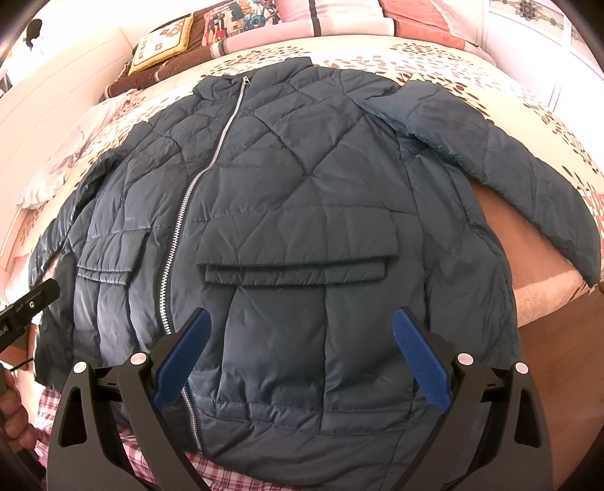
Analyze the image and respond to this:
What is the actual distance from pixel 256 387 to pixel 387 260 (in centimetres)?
12.8

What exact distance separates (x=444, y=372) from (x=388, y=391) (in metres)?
0.087

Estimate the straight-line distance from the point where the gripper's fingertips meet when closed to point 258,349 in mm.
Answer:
45

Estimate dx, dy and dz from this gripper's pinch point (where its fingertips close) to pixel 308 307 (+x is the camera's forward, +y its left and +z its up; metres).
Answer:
(0.018, -0.005, -0.003)

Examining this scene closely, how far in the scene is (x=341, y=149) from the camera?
21.8 centimetres

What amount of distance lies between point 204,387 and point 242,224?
134 mm

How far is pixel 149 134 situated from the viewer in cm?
33.3

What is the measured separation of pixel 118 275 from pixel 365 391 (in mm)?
238

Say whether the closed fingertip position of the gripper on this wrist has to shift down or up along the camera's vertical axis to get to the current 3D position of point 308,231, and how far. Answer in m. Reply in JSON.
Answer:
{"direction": "up", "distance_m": 0.047}

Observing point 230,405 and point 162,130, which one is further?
point 162,130

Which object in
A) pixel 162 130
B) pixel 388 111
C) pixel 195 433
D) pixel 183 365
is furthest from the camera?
pixel 162 130

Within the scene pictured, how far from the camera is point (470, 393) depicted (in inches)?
1.73

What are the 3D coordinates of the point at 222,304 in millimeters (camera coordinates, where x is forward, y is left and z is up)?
(156, 55, -41)

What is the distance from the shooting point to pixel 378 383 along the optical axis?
12.8 centimetres

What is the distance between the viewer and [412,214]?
167mm

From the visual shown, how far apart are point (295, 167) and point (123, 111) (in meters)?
0.964

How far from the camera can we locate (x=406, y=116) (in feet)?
0.677

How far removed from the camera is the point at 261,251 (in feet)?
0.511

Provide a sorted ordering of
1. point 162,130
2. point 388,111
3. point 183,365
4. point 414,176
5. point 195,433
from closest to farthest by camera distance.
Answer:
point 183,365 → point 195,433 → point 414,176 → point 388,111 → point 162,130

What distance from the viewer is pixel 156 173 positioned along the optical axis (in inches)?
9.16

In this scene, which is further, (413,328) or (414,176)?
(414,176)

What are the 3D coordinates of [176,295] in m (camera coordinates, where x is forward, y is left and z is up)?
(0.161, 0.096, -0.038)

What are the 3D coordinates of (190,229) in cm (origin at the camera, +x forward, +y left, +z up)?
(18.3, 9.3, 1.5)

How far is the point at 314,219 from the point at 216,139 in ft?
0.712

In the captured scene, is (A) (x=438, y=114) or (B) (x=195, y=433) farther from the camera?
(A) (x=438, y=114)

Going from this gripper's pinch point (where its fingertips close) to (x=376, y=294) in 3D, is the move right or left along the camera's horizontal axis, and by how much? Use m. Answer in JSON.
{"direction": "right", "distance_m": 0.048}

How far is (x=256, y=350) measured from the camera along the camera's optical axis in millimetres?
144
